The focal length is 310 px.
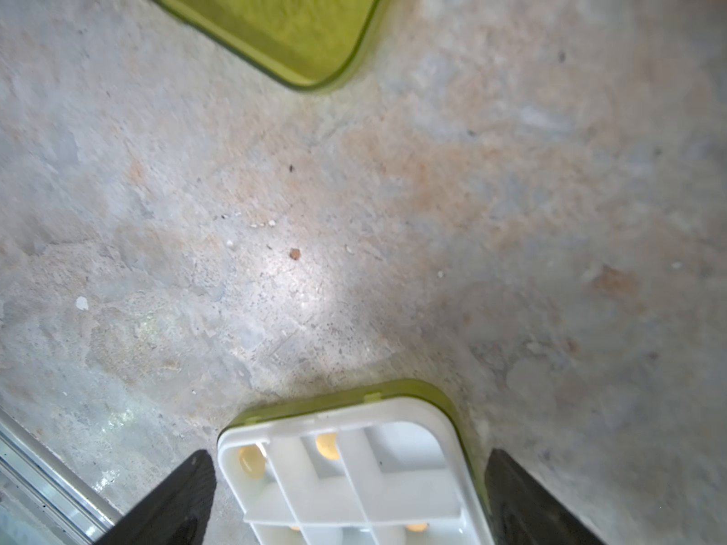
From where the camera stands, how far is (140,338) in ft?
0.44

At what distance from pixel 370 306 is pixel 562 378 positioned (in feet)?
0.19

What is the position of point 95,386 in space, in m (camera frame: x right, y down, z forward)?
(-0.144, 0.057, 0.152)

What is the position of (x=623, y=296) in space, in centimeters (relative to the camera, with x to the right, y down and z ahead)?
(6.6, 0.6, 8.3)

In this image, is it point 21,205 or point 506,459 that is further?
point 21,205

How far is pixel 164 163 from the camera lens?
0.353ft

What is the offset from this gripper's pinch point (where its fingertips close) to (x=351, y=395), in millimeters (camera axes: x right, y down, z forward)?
(1, -13, 17)

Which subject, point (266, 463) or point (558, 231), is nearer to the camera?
point (558, 231)

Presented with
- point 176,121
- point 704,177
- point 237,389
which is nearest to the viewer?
point 704,177

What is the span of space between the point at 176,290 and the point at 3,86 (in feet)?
0.34

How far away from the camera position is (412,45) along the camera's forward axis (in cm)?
8.1

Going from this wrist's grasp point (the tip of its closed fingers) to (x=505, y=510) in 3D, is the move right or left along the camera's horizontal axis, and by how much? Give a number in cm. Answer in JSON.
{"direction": "right", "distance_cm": 4.4}

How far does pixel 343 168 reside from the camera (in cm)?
9.2

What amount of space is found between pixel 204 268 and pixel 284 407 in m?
0.06

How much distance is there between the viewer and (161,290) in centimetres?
12.3

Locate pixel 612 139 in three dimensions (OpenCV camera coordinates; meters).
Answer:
(0.057, -0.028, 0.076)

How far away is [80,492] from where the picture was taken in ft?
0.61

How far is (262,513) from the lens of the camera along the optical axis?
0.12 meters

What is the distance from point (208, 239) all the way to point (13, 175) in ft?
0.34

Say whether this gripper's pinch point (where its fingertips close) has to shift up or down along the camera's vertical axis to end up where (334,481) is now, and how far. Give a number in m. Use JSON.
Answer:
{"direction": "down", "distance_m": 0.020}

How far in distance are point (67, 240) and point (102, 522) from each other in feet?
0.61

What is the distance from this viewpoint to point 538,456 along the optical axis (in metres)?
0.10

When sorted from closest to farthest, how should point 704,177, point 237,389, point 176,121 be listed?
1. point 704,177
2. point 176,121
3. point 237,389

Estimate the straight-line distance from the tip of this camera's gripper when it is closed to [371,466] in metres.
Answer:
0.02

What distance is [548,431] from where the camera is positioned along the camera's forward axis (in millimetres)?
96

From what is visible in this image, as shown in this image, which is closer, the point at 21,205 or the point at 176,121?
the point at 176,121

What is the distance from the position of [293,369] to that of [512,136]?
0.323ft
